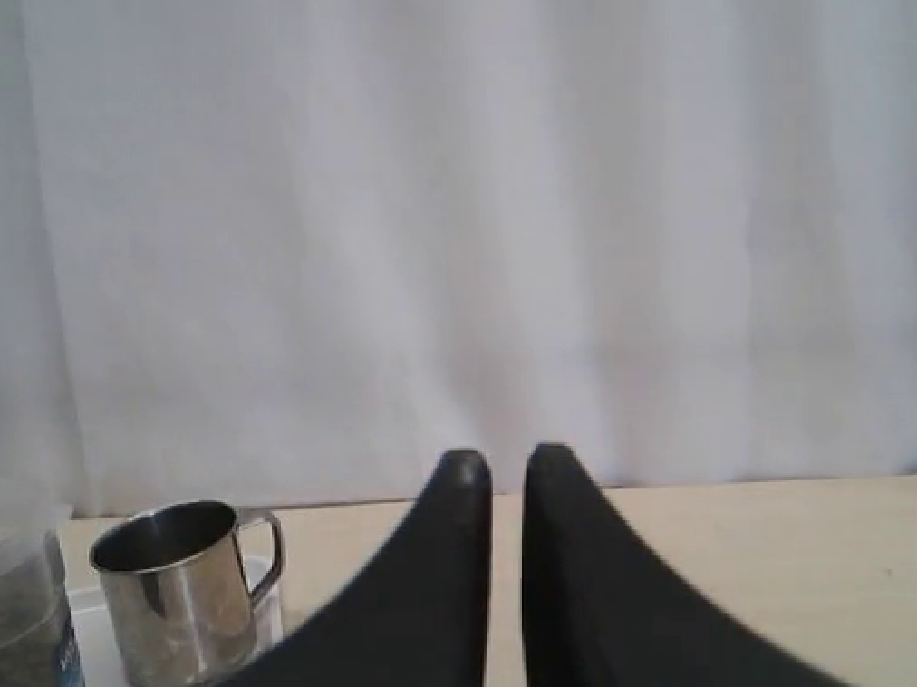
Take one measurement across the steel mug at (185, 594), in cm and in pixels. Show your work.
Actual size: about 12.0 cm
Edges: (111, 617), (283, 565)
Size in pixels = sqrt((283 - 111)^2 + (617 - 565)^2) = 180 px
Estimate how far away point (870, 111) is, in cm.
68.7
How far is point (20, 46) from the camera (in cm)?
70.1
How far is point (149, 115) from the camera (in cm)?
71.1
